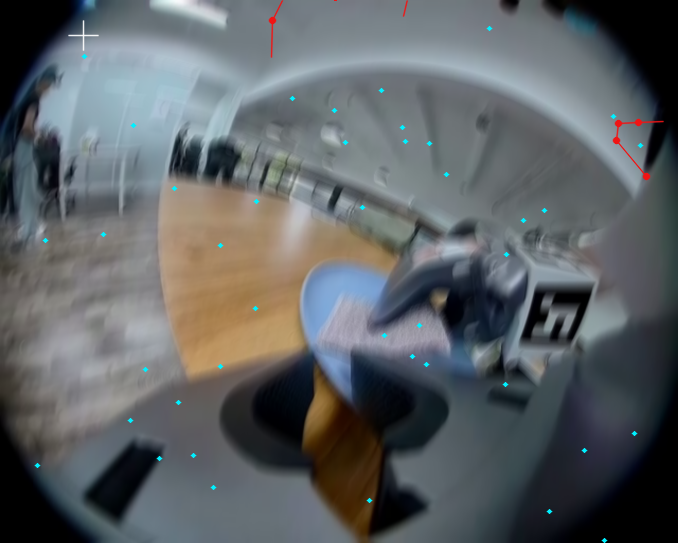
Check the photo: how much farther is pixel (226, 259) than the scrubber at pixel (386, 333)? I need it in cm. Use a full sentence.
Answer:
Seen from the camera, pixel (226, 259) lies further off than the scrubber at pixel (386, 333) by about 5.1 cm.
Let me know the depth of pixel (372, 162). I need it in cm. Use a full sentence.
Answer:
The estimated depth of pixel (372, 162) from the camera is 514.2 cm.
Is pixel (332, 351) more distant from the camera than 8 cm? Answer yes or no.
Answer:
yes
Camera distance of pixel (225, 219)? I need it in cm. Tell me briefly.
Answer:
From the lens, pixel (225, 219) is about 30.0 cm away.
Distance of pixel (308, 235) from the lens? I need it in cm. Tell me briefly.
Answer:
Pixel (308, 235) lies at roughly 42.7 cm from the camera.
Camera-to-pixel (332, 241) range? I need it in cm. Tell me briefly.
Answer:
Pixel (332, 241) sits 46.9 cm from the camera.
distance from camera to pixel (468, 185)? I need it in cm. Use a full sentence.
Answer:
In this image, the depth of pixel (468, 185) is roughly 391.2 cm.
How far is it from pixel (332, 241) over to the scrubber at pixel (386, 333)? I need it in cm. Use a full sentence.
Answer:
In the real scene, pixel (332, 241) and the scrubber at pixel (386, 333) are separated by 36.2 cm, point to point.
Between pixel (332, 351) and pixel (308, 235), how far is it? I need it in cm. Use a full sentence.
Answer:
Pixel (332, 351) lies at a distance from pixel (308, 235) of about 34.2 cm.
